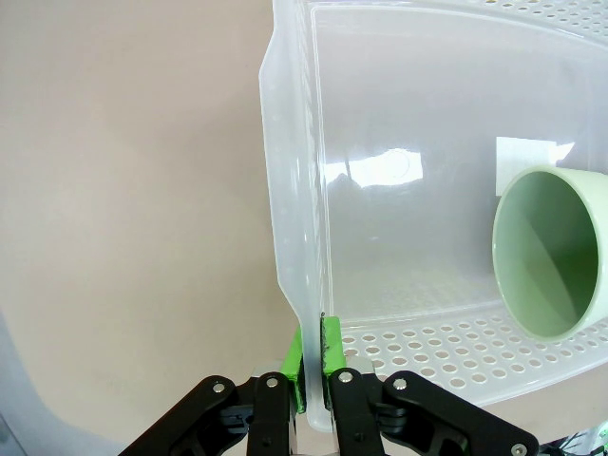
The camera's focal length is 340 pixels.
Question: camera to the spot at pixel column 124, row 379 distance pls
Measure in metres. Format: JSON
Answer: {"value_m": 0.257}

Question: Do you think the spot at pixel column 333, row 414 or the spot at pixel column 54, row 49 is closer to the camera? Format: JSON
Answer: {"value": "spot at pixel column 333, row 414"}

Question: Say which is more distant from the camera: the spot at pixel column 461, row 328 or the spot at pixel column 503, row 373. Format: JSON
Answer: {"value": "spot at pixel column 461, row 328"}

Question: How far from the camera would you say the spot at pixel column 498, row 309 is, in metres? Format: JSON
Answer: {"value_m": 0.213}

Question: Based on this photo, what's the distance between the spot at pixel column 503, row 373 and the spot at pixel column 124, row 379, in metres? Format: JSON
Answer: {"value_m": 0.289}

Question: What's the distance from my viewpoint to the spot at pixel column 26, row 233, in metres? Format: JSON
Answer: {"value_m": 0.230}

Question: The spot at pixel column 498, row 309 from the spot at pixel column 26, row 233, distance, in metres? Format: JSON
Answer: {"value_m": 0.378}

